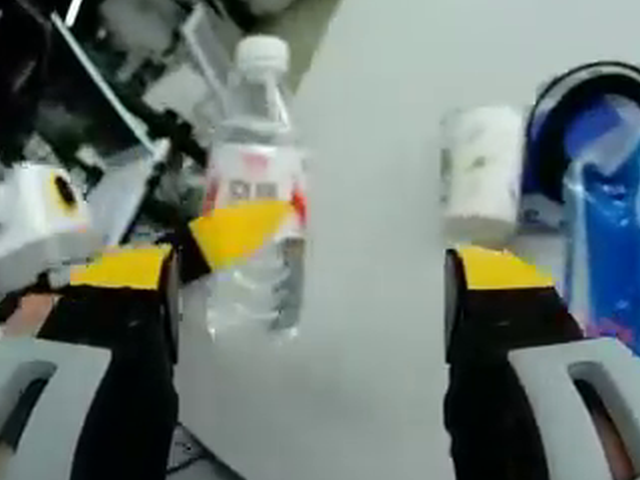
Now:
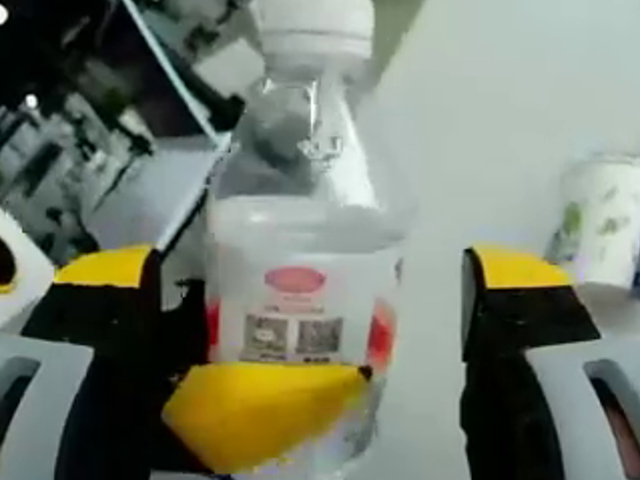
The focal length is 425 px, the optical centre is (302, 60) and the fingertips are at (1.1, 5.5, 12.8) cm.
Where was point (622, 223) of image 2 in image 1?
[491, 160]
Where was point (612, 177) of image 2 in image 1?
[479, 119]
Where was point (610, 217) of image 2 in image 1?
[479, 156]
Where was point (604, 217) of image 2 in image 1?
[473, 156]
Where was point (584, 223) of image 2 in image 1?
[455, 165]
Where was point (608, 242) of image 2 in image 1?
[479, 178]
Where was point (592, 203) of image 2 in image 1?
[461, 145]
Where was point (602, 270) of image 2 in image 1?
[477, 205]
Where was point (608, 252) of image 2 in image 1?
[481, 188]
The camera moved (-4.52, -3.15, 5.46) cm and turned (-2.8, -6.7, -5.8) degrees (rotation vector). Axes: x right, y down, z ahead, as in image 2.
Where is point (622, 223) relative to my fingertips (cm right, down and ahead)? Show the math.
Same point in image 1: (491, 160)
Lens distortion: too large to triangulate
Depth by eye ≈ 18.7 cm
Right of the camera ≈ 19.2 cm
Down from the camera ≈ 9.8 cm
From the fingertips = (right, down, depth) - fingertips = (19.2, 9.8, 18.7) - (1.1, 5.5, 12.8) = (18.1, 4.3, 5.9) cm
If I closed now, would that point be between the fingertips? no
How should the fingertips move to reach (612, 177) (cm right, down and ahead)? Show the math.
Same point in image 1: (479, 119)
Lens distortion: too large to triangulate
Depth by eye ≈ 20.7 cm
Right of the camera ≈ 19.5 cm
Down from the camera ≈ 7.4 cm
From the fingertips = (right, down, depth) - fingertips = (19.5, 7.4, 20.7) - (1.1, 5.5, 12.8) = (18.4, 1.9, 7.9) cm
If I closed now, would that point be between the fingertips? no
